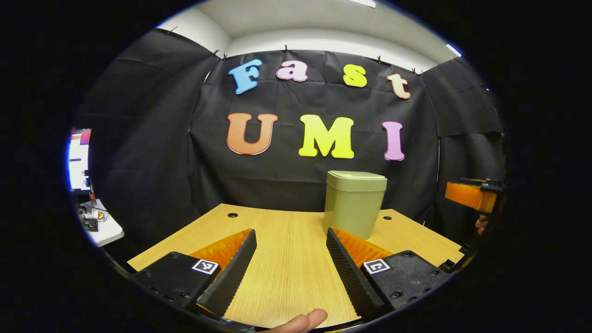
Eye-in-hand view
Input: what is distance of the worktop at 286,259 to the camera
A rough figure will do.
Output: Approximately 14 inches.
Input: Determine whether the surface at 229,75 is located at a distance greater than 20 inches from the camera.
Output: Yes.
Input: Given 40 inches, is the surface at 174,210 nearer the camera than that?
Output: Yes.
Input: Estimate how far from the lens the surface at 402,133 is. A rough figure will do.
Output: Approximately 30 inches.
